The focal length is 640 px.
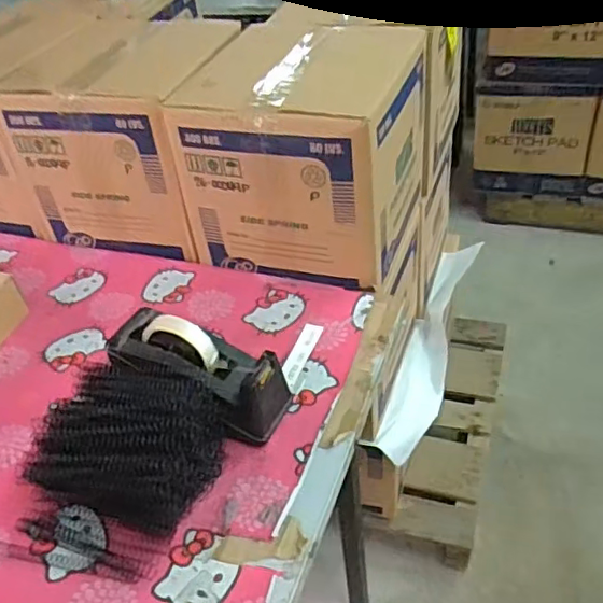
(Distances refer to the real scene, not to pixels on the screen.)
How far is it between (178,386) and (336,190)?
12.32 inches

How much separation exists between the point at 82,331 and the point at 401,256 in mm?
498

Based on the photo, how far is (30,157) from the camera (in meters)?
0.946

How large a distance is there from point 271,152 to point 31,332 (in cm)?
42.7

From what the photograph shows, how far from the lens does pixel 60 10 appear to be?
110.3 centimetres

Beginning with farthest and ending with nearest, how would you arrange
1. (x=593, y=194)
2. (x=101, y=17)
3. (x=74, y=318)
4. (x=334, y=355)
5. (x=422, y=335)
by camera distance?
(x=593, y=194), (x=422, y=335), (x=101, y=17), (x=74, y=318), (x=334, y=355)

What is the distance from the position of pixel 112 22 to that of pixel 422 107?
55.3 cm

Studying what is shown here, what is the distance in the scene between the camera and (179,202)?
0.919 meters

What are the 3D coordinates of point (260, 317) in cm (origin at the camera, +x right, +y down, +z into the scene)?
(-5.6, 2.1, 86.6)

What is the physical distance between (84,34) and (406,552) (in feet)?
3.832

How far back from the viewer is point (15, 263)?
1018 mm

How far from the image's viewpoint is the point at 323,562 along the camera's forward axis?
4.283 feet

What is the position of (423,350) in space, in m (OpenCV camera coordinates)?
(0.238, 0.095, 1.238)

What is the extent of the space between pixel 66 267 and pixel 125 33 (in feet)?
1.308

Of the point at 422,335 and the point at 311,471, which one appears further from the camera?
the point at 422,335

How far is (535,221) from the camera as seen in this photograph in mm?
1982

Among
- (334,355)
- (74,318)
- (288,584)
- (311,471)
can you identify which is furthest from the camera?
(74,318)

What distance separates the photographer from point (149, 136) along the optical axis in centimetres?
86.9

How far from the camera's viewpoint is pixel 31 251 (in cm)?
105.1

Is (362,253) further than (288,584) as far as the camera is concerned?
Yes

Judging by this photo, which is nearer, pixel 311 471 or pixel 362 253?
pixel 311 471

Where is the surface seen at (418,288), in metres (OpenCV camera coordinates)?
(0.222, -0.026, 1.208)

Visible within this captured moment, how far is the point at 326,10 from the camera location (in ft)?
3.298
